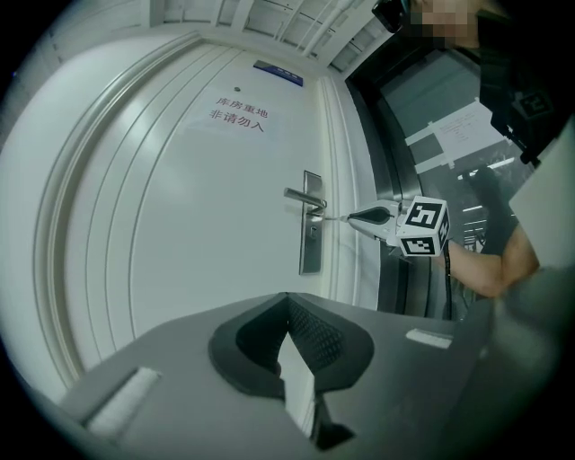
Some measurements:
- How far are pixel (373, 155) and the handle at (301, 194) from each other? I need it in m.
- Close to 0.570 metres.
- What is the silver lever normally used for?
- It is used to open and close the door.
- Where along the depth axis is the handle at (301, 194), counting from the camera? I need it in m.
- About 0.343 metres from the camera.
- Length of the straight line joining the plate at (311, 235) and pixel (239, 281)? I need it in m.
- My estimate is 0.238 metres.
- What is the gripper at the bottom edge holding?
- The gripper at the bottom edge isn't holding anything.
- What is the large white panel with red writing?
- A door.
